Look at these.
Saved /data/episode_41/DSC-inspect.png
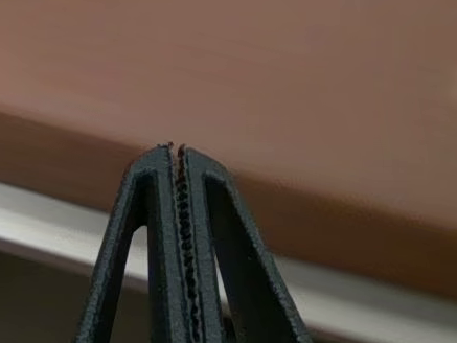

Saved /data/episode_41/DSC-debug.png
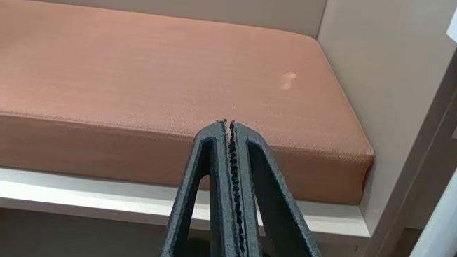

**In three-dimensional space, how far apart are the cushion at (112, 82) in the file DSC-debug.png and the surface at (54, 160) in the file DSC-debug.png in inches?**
Just about 5.3 inches.

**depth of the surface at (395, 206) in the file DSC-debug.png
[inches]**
Maybe 21.4 inches.

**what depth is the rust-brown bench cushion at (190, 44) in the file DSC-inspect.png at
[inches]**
It's about 23.5 inches away.

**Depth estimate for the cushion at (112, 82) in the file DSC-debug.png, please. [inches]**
That's 24.2 inches.

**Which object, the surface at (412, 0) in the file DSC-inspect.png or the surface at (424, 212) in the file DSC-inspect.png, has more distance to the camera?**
Probably the surface at (412, 0) in the file DSC-inspect.png.

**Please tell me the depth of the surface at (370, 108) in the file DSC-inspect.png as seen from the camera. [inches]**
About 22.7 inches.

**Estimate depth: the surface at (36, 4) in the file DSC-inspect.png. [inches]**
Estimated at 23.4 inches.

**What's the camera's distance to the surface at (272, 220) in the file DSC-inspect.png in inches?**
Close to 21.1 inches.

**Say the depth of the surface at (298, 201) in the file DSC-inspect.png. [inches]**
Somewhere near 20.4 inches.

